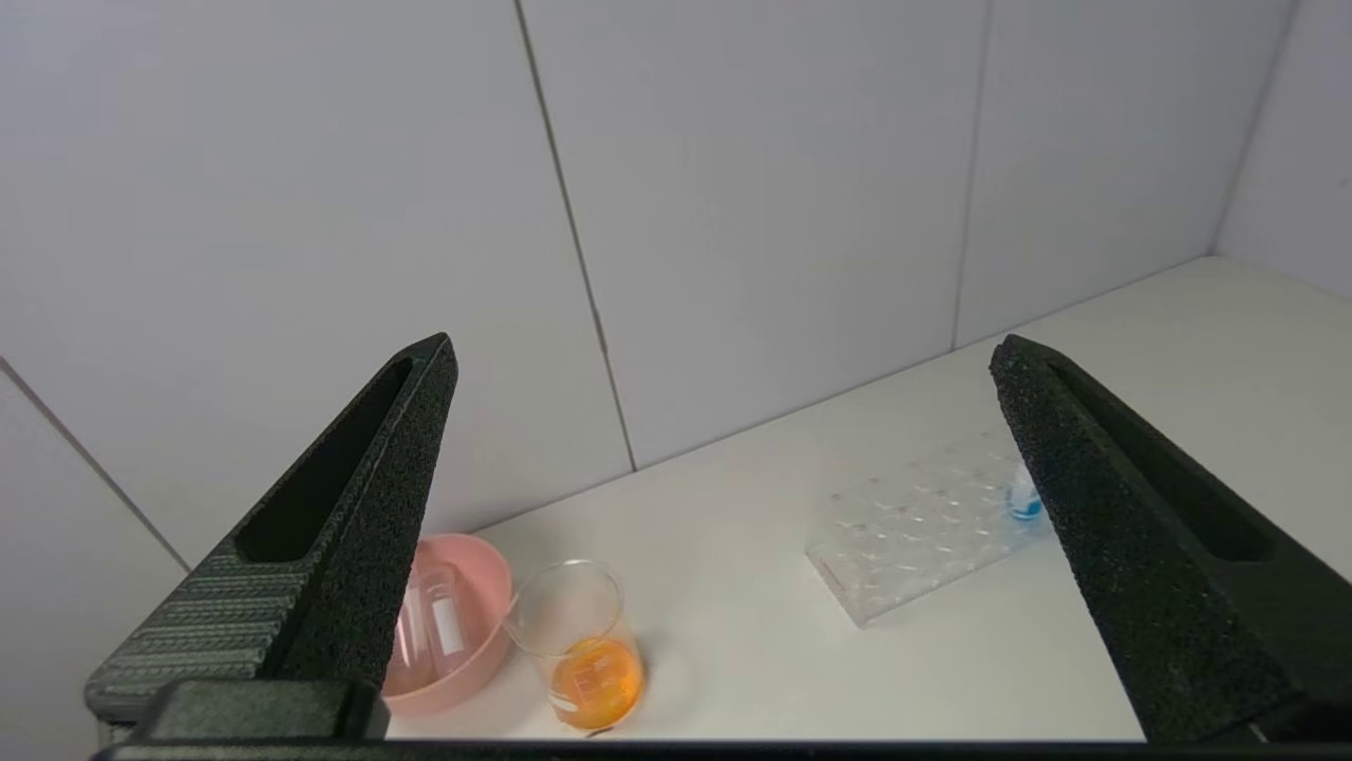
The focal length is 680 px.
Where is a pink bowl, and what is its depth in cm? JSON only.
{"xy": [462, 551], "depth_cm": 58.7}
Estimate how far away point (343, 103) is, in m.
0.447
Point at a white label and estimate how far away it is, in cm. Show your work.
Pixel: (444, 609)
Endpoints: (442, 599), (454, 652)
Apparent size = sqrt((454 - 442)**2 + (652 - 599)**2) = 54 px
Real size ~ 4.4 cm
Depth = focal length * real size / apparent size = 680 * 4.4 / 54 = 55.4 cm
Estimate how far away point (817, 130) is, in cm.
57.8
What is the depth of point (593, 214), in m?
0.549
